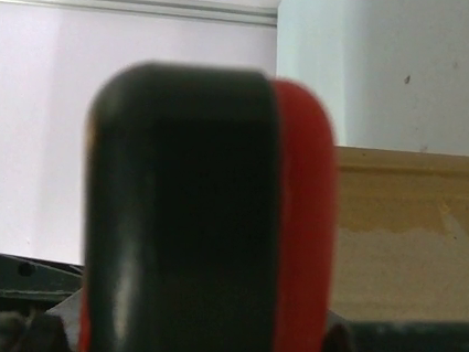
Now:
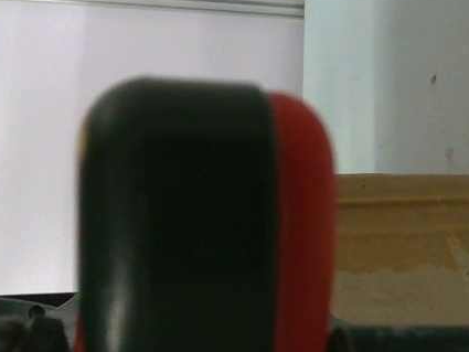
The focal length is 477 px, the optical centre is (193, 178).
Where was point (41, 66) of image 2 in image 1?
[14, 68]
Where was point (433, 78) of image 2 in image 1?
[407, 79]
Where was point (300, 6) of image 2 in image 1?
[273, 15]
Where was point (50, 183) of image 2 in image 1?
[22, 186]
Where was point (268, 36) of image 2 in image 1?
[243, 43]
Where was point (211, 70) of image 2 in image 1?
hidden
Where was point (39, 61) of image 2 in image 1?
[12, 62]
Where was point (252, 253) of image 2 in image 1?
on the gripper
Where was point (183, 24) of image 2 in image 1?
[159, 29]
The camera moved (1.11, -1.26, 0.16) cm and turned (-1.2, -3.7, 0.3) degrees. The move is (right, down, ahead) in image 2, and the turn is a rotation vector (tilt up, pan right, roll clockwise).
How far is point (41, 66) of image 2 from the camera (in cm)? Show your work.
Same point in image 1: (14, 68)
Lens distortion: small
Corrected for the turn = (14, 68) rotated by (1.2, 3.7, -0.3) degrees = (47, 61)
Disparity in x = 47 − 41 = 6 px, too small to triangulate
Depth ≈ 96.4 cm
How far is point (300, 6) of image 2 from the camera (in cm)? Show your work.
Same point in image 1: (273, 15)
Lens distortion: small
Corrected for the turn = (273, 15) rotated by (1.2, 3.7, -0.3) degrees = (305, 1)
Disparity in x = 305 − 300 = 5 px, too small to triangulate
Depth ≈ 96.7 cm
